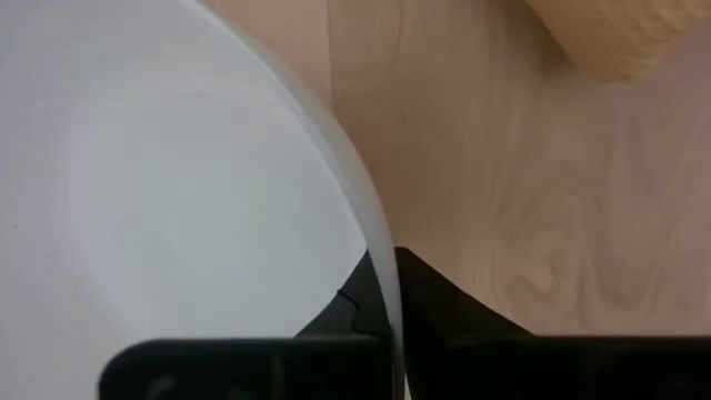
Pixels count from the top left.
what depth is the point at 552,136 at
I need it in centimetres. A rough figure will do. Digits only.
13
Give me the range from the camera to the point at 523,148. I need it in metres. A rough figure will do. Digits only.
0.13
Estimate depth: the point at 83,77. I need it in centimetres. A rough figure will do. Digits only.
11
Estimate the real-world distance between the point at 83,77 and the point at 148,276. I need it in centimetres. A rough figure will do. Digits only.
7
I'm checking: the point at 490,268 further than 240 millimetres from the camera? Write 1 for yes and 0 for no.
0
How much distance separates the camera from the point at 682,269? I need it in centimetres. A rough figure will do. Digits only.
14
